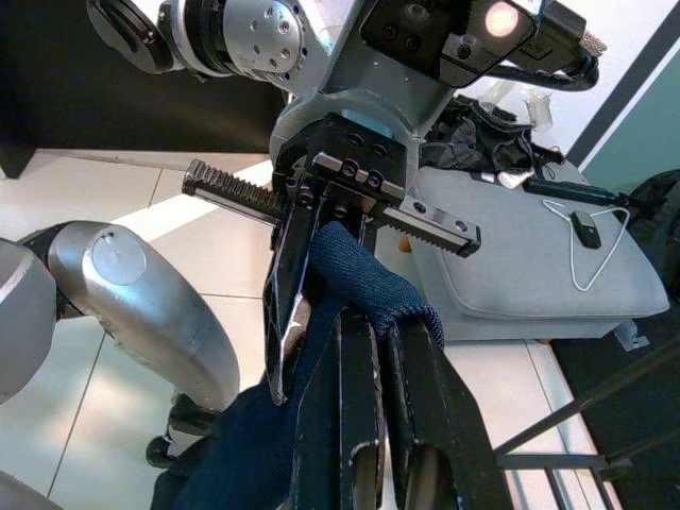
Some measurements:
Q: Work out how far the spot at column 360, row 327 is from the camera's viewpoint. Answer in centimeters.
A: 8.0 cm
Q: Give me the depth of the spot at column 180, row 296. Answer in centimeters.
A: 44.1 cm
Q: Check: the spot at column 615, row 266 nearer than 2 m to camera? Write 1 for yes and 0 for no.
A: 1
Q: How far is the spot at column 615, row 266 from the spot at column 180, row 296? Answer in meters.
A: 0.936 m
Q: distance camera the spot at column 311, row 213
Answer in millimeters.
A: 149 mm
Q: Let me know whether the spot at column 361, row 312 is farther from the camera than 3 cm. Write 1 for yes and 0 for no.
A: 1
